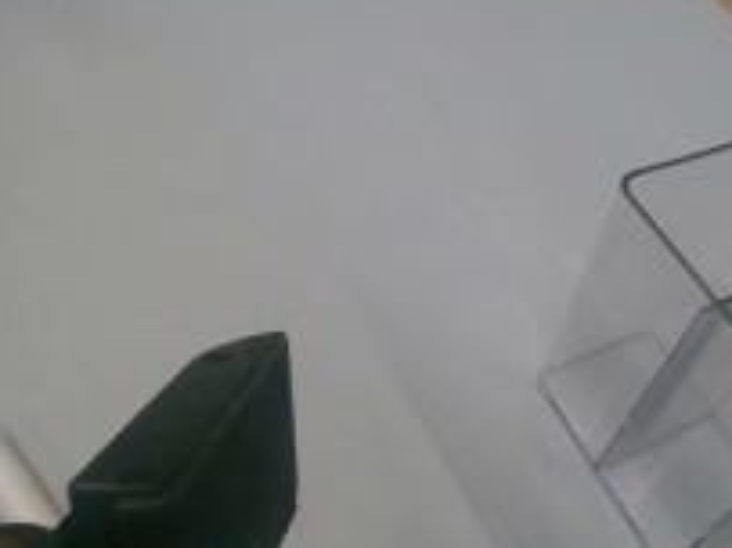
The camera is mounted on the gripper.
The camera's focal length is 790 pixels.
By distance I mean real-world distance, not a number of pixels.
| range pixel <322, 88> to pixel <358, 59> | 3.0 cm. |
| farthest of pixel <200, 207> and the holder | Pixel <200, 207>. |
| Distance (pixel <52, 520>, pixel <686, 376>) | 18.5 cm. |
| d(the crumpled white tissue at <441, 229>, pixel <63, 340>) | No crumpled white tissue in this image. |
